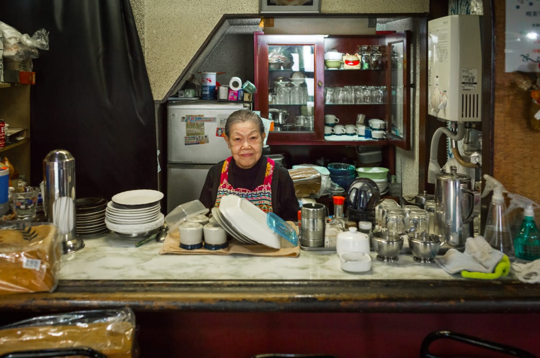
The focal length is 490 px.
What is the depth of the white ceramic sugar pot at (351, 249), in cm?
196.1
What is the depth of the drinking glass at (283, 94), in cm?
504.7
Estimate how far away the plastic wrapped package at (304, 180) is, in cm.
457.8
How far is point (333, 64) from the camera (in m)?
4.94
